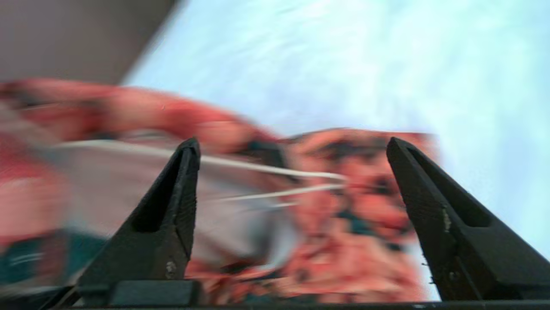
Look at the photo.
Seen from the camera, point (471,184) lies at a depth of 13 inches.
